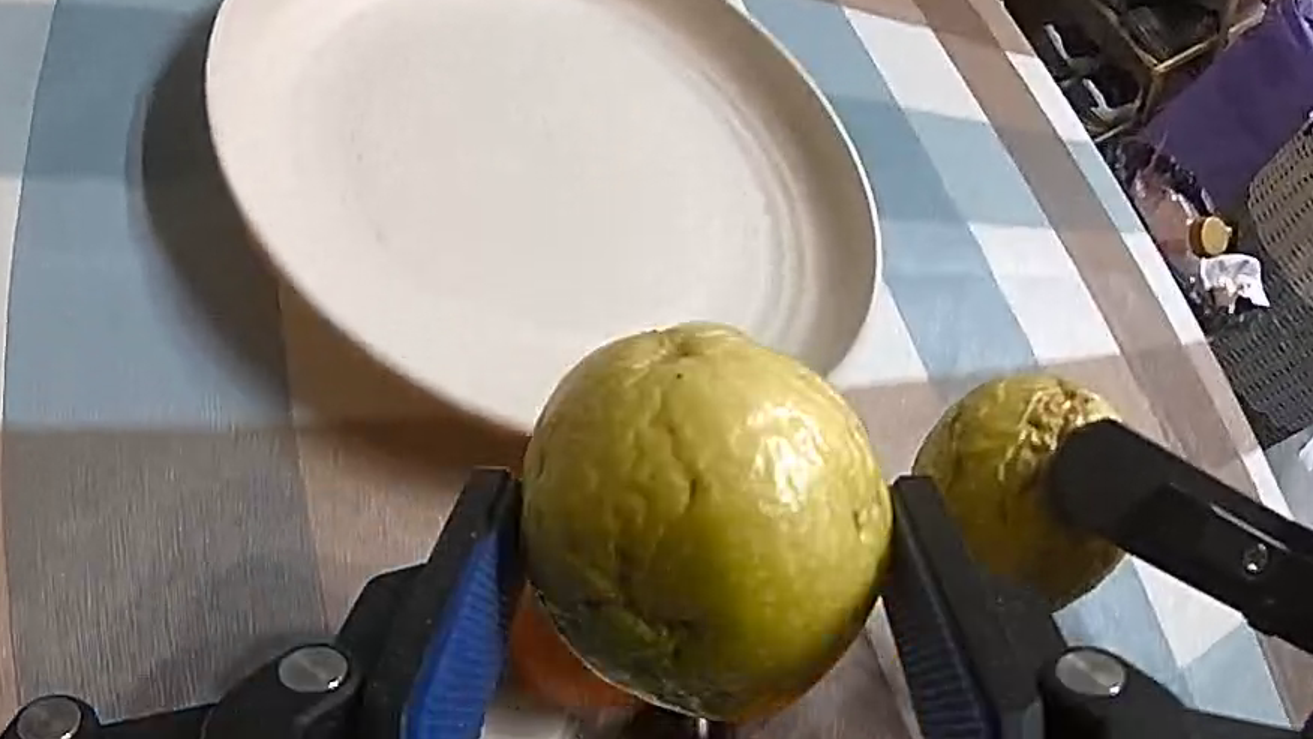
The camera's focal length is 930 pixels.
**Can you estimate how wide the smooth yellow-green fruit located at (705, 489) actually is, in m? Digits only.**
0.044

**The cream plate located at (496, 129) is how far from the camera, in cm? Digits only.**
26.0

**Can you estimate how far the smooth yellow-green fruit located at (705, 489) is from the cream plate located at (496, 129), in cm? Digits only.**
18.5

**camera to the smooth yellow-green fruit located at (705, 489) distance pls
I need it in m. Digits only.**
0.096

